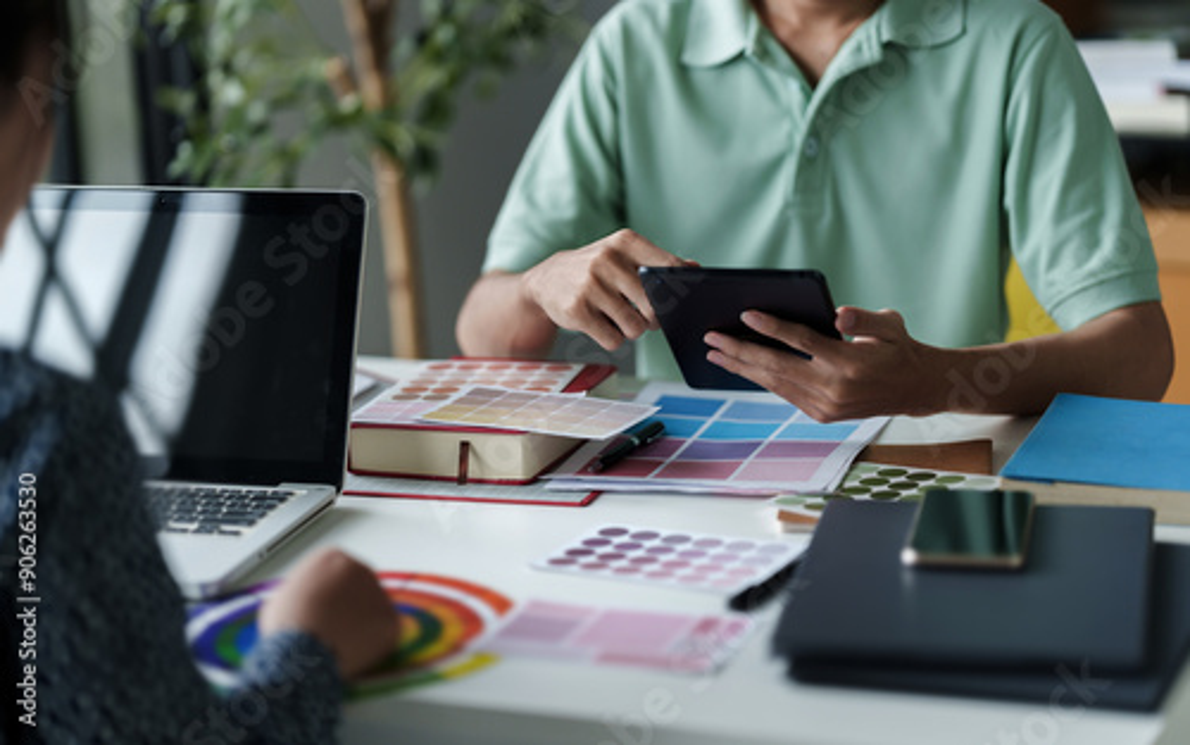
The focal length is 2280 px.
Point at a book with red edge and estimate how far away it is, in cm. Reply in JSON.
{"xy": [467, 446], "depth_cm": 176.3}
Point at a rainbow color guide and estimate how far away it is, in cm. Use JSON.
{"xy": [415, 653], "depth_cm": 143.9}
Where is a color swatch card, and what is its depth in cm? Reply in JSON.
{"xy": [727, 448], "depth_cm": 181.1}
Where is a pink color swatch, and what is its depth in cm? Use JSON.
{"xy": [672, 558], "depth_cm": 157.1}
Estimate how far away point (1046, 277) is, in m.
2.131
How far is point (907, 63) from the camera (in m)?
2.205
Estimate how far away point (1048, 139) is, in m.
2.153
